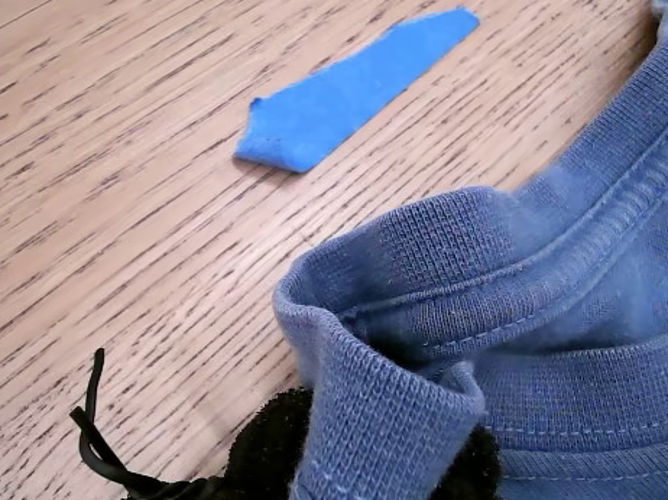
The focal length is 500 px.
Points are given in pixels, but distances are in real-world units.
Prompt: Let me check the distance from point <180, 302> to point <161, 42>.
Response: 2.4 inches

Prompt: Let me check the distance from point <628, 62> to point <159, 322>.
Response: 4.6 inches

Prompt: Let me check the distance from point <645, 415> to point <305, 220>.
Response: 2.7 inches

